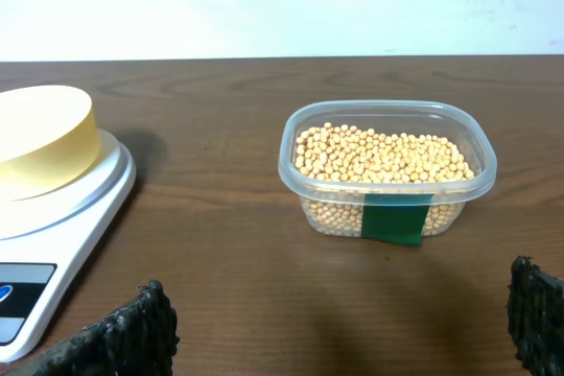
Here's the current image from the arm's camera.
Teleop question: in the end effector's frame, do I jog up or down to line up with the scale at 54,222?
Down.
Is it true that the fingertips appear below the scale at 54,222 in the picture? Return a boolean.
True.
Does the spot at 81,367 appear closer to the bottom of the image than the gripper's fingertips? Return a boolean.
True.
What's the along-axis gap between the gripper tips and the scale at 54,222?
6.1 inches.
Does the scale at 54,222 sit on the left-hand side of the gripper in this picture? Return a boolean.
True
